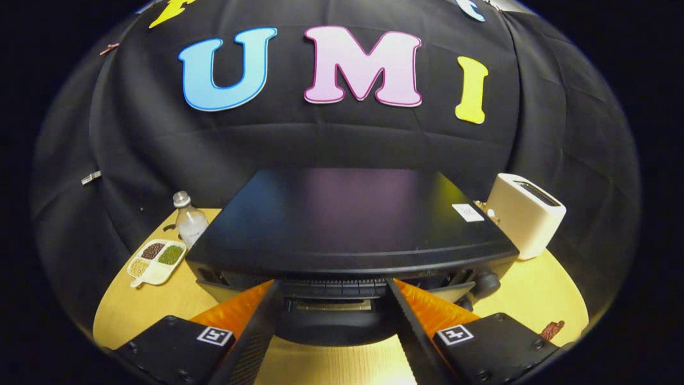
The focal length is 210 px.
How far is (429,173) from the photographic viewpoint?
32.5 cm

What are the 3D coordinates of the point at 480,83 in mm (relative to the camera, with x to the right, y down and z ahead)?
(515, -470, 547)

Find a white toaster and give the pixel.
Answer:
[525,215]

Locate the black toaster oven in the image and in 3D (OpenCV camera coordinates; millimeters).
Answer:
[347, 225], at (6, 35, 197)

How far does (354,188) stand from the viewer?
26.6 centimetres

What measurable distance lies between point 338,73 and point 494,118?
0.620 m

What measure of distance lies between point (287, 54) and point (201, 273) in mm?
626

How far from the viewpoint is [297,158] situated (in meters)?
0.615

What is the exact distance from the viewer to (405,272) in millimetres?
145

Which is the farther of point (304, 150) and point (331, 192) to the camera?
point (304, 150)

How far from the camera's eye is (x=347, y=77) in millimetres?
520

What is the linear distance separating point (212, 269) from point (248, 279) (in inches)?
1.41

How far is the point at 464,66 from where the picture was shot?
1.689ft

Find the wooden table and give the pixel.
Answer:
(328, 379)

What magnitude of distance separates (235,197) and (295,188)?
7.9 centimetres

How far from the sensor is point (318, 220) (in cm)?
20.4

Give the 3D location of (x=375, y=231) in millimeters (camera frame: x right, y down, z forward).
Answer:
(31, 41, 188)

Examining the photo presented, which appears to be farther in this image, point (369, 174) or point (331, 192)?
point (369, 174)

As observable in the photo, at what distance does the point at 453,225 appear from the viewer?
19.5 cm

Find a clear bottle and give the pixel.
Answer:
[190,221]

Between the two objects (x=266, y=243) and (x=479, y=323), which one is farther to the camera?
(x=266, y=243)
